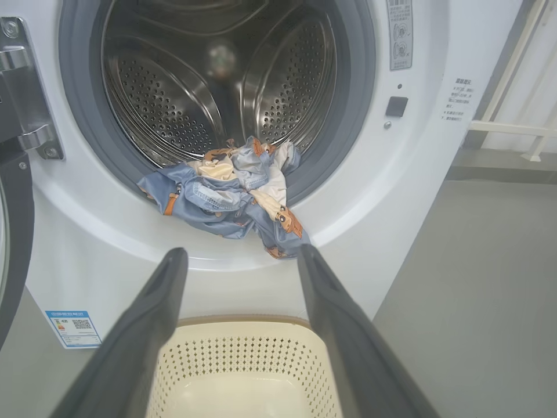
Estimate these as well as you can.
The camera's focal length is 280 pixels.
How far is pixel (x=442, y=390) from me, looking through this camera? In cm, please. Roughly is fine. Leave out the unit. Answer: 53
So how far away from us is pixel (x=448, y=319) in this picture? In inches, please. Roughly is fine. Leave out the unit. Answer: 27
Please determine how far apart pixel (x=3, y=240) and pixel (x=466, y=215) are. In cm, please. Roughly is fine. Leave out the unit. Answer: 131
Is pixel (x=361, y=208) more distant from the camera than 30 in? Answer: No
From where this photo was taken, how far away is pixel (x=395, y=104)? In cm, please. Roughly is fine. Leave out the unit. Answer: 35
